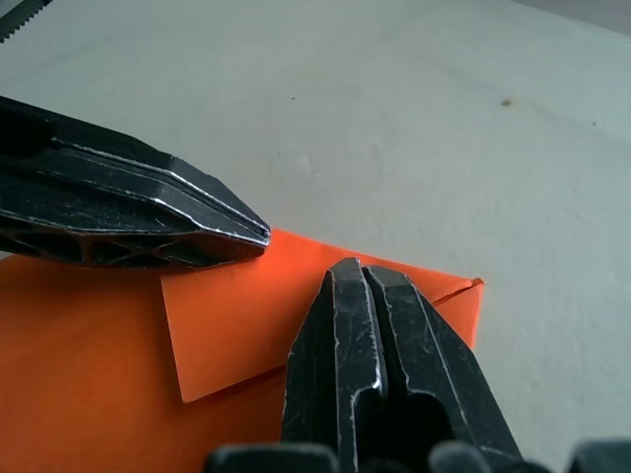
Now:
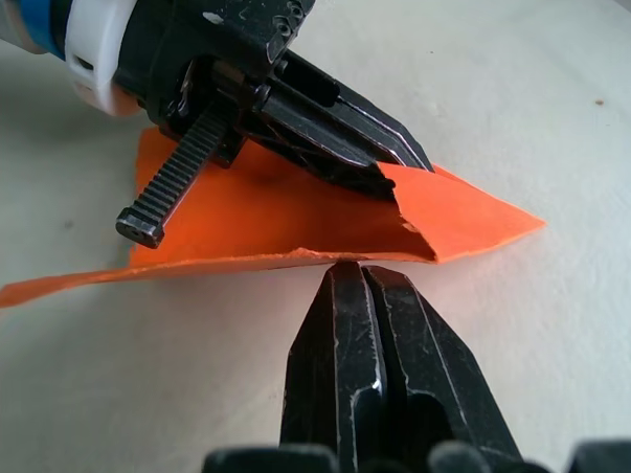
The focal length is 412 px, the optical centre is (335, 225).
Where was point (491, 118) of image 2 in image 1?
[380, 157]
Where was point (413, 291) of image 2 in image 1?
on the gripper
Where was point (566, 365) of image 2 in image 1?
out of view
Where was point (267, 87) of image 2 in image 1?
out of view
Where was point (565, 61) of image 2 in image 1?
[453, 67]
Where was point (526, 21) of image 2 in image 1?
[397, 37]
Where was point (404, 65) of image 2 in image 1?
[262, 121]
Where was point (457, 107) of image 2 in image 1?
[335, 154]
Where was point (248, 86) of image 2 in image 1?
out of view
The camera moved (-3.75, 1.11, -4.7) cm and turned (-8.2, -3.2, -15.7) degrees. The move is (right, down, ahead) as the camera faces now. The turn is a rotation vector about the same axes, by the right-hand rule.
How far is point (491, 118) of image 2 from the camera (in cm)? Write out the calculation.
In image 1: (380, 157)
Lens distortion: small
Corrected for the turn = (380, 157) rotated by (8.2, 3.2, 15.7) degrees = (431, 113)
Parallax in x = 431 − 491 = -60 px
Pixels from centre = 431 − 335 = 96 px
Depth = (focal length × move right − pixels from centre × move ahead) / parallax = (412 × (-3.75) − 96 × (-4.7)) / (-60) = (-1545 − (-451.2)) / (-60) = -1093.8 / (-60) = 18.2 cm
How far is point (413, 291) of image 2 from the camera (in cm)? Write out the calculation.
In image 1: it moves with the camera, so can't triangulate
Depth ≈ 7.9 cm
